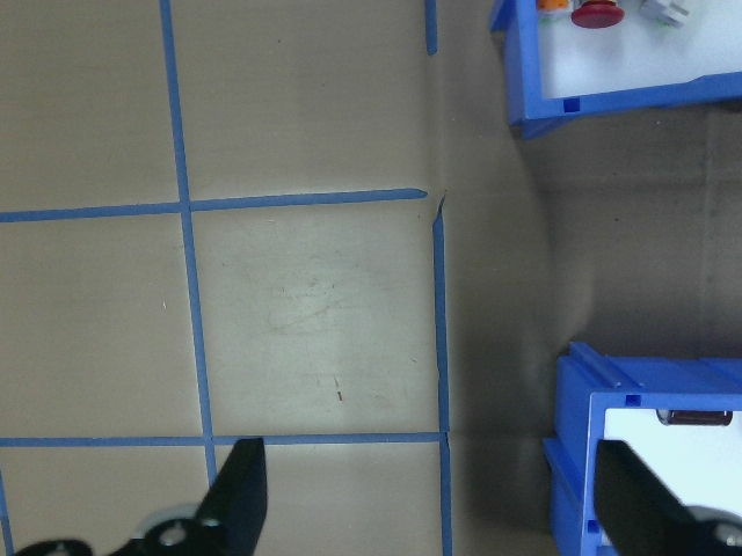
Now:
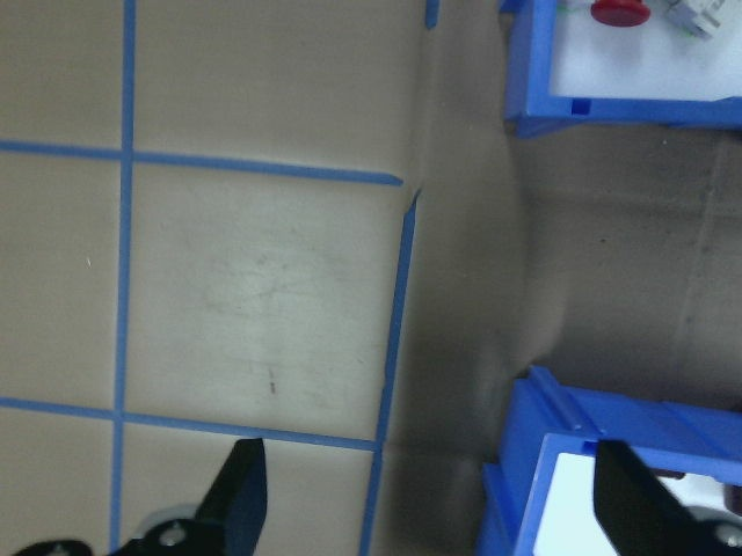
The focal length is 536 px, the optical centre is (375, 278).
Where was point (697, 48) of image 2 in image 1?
[672, 35]
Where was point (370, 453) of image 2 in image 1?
[437, 443]
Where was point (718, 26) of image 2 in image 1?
[687, 14]
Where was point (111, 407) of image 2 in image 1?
[201, 433]
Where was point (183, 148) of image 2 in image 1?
[233, 196]
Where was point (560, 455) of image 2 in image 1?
[607, 411]
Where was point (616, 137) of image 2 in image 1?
[613, 124]
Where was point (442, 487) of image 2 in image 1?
[506, 466]
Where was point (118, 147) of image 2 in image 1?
[177, 200]
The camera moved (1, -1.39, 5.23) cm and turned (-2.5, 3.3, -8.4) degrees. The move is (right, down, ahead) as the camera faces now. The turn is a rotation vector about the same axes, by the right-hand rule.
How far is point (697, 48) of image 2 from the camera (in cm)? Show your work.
Same point in image 1: (672, 35)
Lens distortion: small
Corrected for the turn = (672, 35) rotated by (2.5, -3.3, 8.4) degrees = (671, 58)
Shift in x = 671 - 697 = -26 px
Pixels from centre = 671 - 375 = 296 px
Depth = (focal length * move right - pixels from centre * move ahead) / shift = (536 * 1 - 296 * 5.23) / (-26) = (536 - 1548.08) / (-26) = -1012.08 / (-26) = 38.9 cm
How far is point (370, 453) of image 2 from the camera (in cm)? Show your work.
Same point in image 1: (437, 443)
Lens distortion: small
Corrected for the turn = (437, 443) rotated by (2.5, -3.3, 8.4) degrees = (383, 422)
Shift in y = 422 - 453 = -31 px
Pixels from centre = 422 - 278 = 144 px
Depth = (focal length * move down - pixels from centre * move ahead) / shift = (536 * (-1.39) - 144 * 5.23) / (-31) = (-745.04 - 753.12) / (-31) = -1498.16 / (-31) = 48.3 cm
